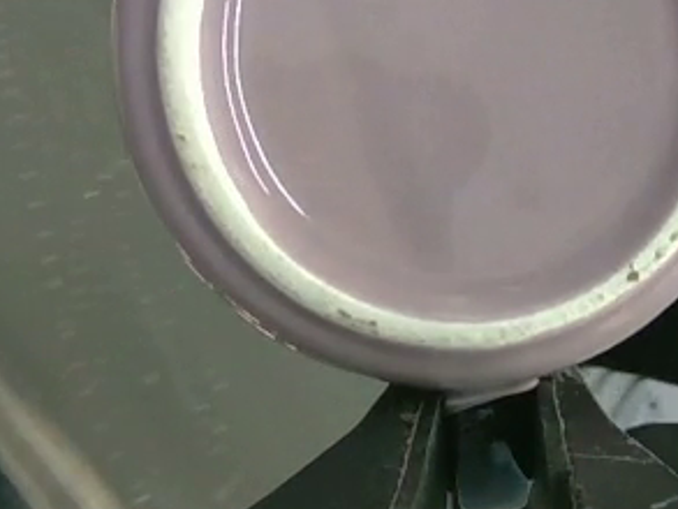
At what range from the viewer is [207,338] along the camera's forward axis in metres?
0.47

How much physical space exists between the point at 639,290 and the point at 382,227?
3.2 centimetres

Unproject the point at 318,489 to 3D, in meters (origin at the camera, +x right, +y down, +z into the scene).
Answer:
(-0.002, 0.023, 0.090)

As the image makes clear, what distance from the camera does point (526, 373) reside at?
11.0cm

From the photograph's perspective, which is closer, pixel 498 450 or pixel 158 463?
pixel 498 450

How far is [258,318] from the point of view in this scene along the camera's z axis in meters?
0.12

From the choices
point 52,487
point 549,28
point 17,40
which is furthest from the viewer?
point 17,40

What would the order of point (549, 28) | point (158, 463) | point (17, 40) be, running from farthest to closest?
point (17, 40), point (158, 463), point (549, 28)

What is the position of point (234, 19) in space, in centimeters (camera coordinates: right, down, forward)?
(-1.2, -2.8, 11.1)

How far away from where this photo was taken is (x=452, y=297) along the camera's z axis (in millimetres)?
109

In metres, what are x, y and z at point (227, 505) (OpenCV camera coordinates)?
(-0.051, 0.118, 0.437)

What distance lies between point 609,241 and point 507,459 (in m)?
0.04

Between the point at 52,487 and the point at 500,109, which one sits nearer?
the point at 500,109

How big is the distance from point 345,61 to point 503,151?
0.02m

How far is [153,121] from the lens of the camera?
112 mm

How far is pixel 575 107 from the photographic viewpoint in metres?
0.11

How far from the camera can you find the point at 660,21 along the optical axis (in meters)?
0.10

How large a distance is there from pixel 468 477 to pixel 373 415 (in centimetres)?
2.3

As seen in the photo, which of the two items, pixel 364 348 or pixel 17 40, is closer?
pixel 364 348

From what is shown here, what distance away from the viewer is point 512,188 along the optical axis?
0.11 m

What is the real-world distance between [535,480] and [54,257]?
0.35 metres

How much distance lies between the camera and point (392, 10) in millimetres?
108

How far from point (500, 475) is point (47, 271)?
13.15 inches
